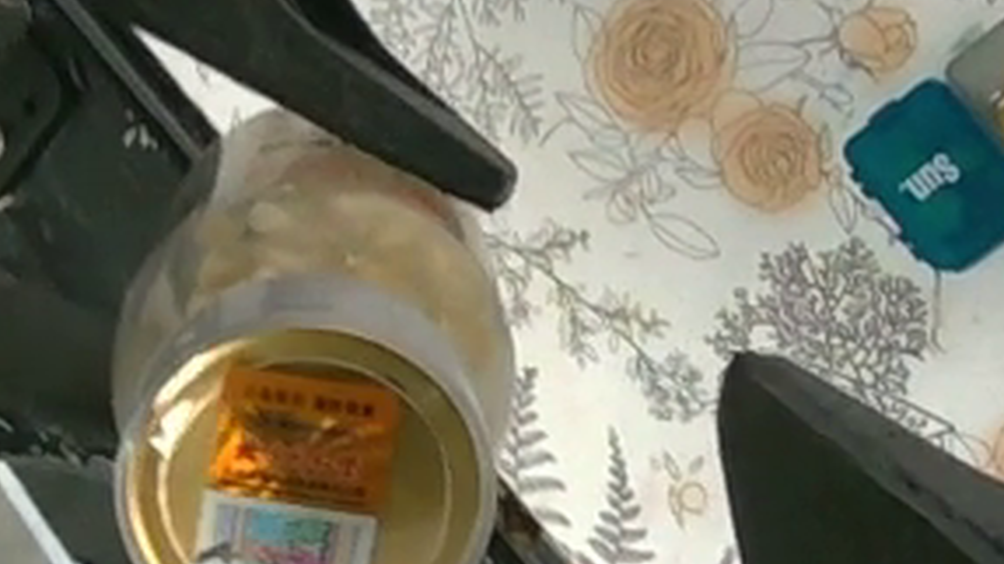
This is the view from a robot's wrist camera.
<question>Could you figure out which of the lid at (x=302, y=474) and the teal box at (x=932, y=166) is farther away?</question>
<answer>The teal box</answer>
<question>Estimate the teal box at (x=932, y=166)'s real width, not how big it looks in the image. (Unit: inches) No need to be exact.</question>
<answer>1 inch</answer>
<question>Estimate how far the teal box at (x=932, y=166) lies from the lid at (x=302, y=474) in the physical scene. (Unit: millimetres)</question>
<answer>237 millimetres</answer>
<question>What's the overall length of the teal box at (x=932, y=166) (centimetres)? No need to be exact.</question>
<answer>4 centimetres</answer>
